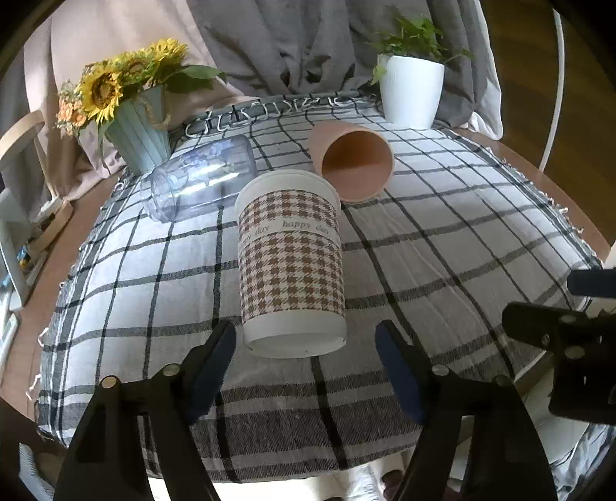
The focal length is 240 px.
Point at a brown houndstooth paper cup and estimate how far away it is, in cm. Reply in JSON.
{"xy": [292, 289], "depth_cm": 10.0}
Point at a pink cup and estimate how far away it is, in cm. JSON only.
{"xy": [354, 157], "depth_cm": 24.8}
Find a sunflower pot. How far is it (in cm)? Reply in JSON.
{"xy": [138, 131], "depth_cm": 30.6}
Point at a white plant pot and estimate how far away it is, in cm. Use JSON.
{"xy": [411, 84], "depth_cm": 31.8}
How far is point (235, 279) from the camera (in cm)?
17.5
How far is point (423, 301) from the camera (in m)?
0.146
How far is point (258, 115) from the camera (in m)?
0.470
